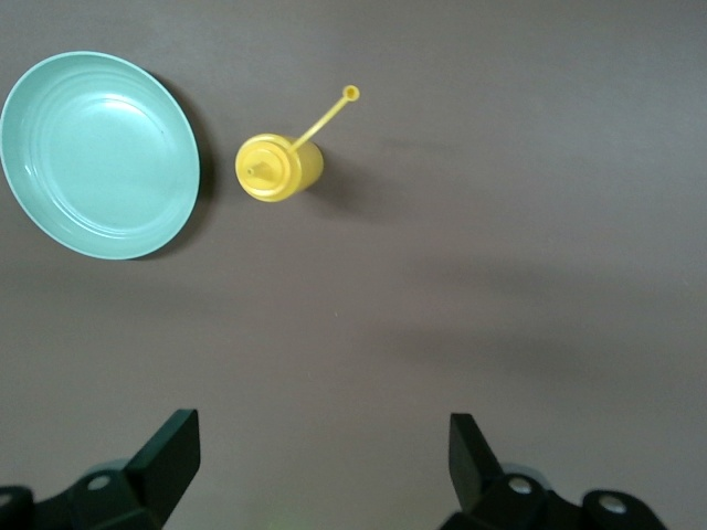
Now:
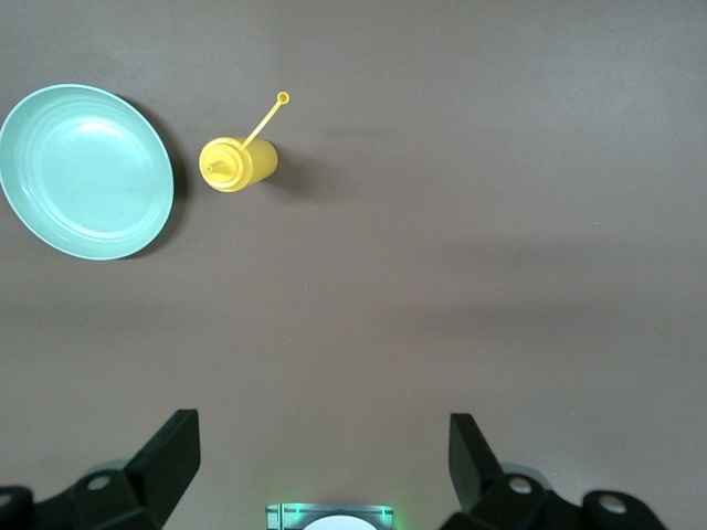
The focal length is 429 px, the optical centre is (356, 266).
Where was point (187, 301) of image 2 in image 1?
[197, 316]
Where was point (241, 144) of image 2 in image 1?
[290, 144]
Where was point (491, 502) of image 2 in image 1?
on the gripper
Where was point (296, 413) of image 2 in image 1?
[305, 455]
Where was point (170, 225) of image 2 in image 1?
[189, 228]
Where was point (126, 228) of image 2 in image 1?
[138, 224]
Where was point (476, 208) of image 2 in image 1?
[545, 248]
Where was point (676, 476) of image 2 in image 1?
out of view
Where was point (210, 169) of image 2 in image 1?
[251, 172]
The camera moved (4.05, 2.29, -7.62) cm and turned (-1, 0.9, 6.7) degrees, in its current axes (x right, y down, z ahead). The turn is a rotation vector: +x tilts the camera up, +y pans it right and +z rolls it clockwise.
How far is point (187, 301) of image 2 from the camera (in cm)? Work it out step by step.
Same point in image 1: (197, 316)
Lens distortion: small
With the camera's turn undone = (197, 316) rotated by (1, -0.9, -6.7) degrees = (196, 327)
Parallax in y = 327 - 301 = 26 px
Pixels from centre = 327 - 266 = 61 px
Depth = (focal length · move down - pixels from centre · move ahead) / parallax = (429 · 2.29 - 61 · (-7.62)) / 26 = (982.41 - (-464.82)) / 26 = 1447.23 / 26 = 55.7 cm
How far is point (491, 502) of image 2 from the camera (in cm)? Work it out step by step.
Same point in image 1: it moves with the camera, so can't triangulate
Estimated depth ≈ 9.9 cm
